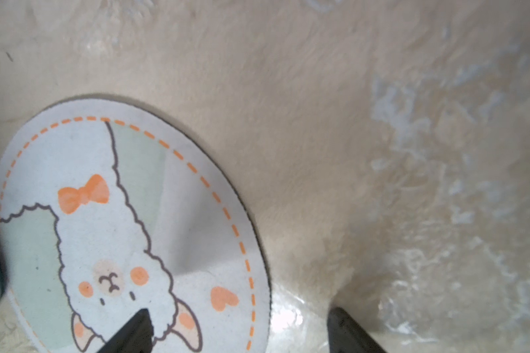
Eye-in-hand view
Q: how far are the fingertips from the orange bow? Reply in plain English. That's about 3.9in.
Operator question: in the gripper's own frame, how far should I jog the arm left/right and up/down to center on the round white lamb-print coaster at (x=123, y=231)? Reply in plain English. Move the gripper 2.2in left and 1.1in up.
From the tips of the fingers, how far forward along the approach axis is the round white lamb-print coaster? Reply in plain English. 1.0in ahead.
